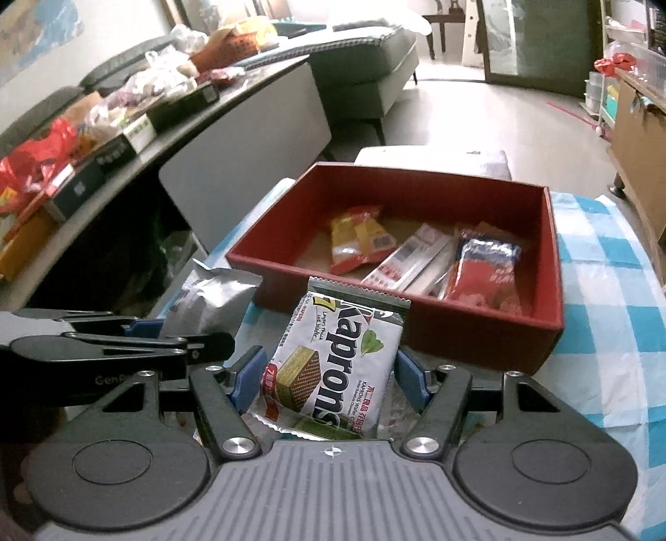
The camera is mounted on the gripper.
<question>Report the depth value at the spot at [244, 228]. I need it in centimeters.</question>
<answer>Estimated at 44.1 centimeters.</answer>
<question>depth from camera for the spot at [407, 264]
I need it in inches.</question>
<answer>I'd say 11.7 inches.</answer>
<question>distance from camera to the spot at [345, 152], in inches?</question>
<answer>Close to 42.0 inches.</answer>
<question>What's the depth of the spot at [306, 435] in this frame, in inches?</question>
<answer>4.4 inches.</answer>
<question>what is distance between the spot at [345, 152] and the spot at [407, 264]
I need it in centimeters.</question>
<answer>Around 87.7 centimeters, point to point.</answer>
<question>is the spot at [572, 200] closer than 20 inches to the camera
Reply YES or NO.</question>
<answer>YES</answer>
